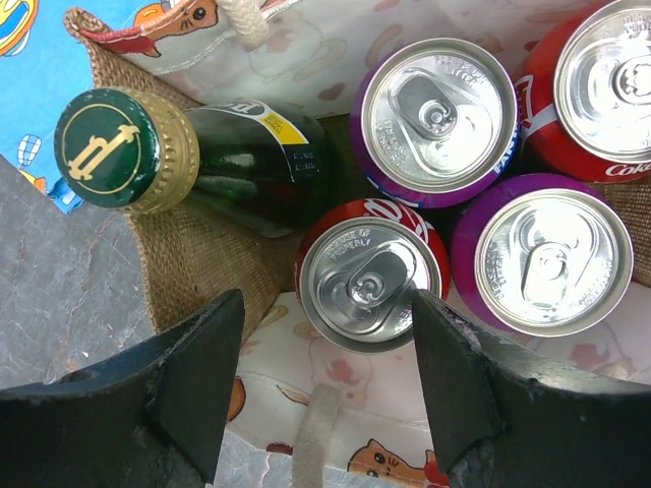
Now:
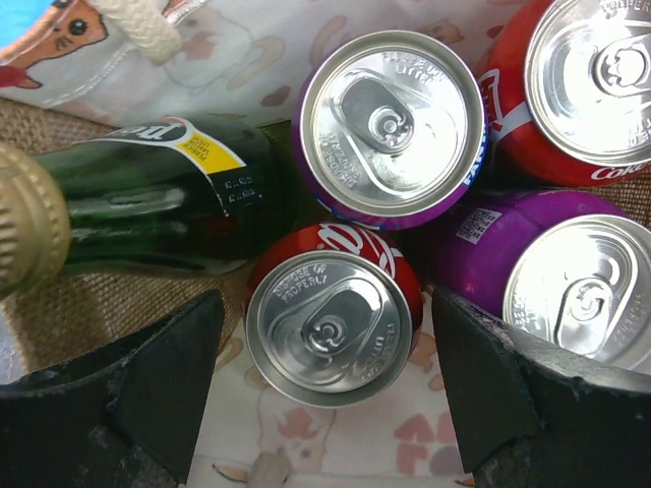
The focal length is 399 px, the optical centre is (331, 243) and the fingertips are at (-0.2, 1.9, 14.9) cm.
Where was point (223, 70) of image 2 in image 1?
[292, 64]
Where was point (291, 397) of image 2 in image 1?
[335, 343]
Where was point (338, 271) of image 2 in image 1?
[380, 235]
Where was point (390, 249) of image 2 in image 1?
[424, 222]
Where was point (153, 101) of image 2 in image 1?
[233, 83]
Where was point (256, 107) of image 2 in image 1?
[314, 99]
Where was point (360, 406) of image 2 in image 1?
[391, 355]
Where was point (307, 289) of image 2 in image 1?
[353, 249]
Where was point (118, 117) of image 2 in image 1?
[203, 92]
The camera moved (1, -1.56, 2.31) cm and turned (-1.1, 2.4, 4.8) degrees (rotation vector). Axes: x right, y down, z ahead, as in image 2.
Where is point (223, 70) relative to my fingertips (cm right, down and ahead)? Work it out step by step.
Same point in image 1: (292, 64)
Lens distortion: small
Corrected for the turn = (292, 64) rotated by (1.1, -2.4, -4.8) degrees = (259, 58)
Parallax in x = 259 - 223 = 36 px
Pixels from centre = 259 - 331 = -72 px
Depth = (focal length × move right - pixels from centre × move ahead) / parallax = (399 × 1 - (-72) × 2.31) / 36 = (399 - (-166.32)) / 36 = 565.32 / 36 = 15.7 cm
Right of the camera = (x - centre x) × depth / focal length = (223 - 331) × 15.7 / 399 = -4.2 cm
Down from the camera = (y - centre y) × depth / focal length = (70 - 243) × 15.7 / 399 = -6.8 cm
Offset = (right, down, depth) - fingertips = (-4.2, -6.8, 15.7) - (-0.2, 1.9, 14.9) = (-4.0, -8.7, 0.8) cm
Between the fingers? no
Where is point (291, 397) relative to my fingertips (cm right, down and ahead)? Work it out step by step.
Same point in image 1: (335, 343)
Lens distortion: small
Corrected for the turn = (335, 343) rotated by (1.1, -2.4, -4.8) degrees = (326, 335)
Parallax in y = 335 - 397 = -62 px
Pixels from centre = 335 - 243 = 92 px
Depth = (focal length × move down - pixels from centre × move ahead) / parallax = (399 × (-1.56) - 92 × 2.31) / (-62) = (-622.44 - 212.52) / (-62) = -834.96 / (-62) = 13.5 cm
Right of the camera = (x - centre x) × depth / focal length = (291 - 331) × 13.5 / 399 = -1.4 cm
Down from the camera = (y - centre y) × depth / focal length = (397 - 243) × 13.5 / 399 = 5.2 cm
Offset = (right, down, depth) - fingertips = (-1.4, 5.2, 13.5) - (-0.2, 1.9, 14.9) = (-1.2, 3.3, -1.4) cm
Between the fingers? maybe
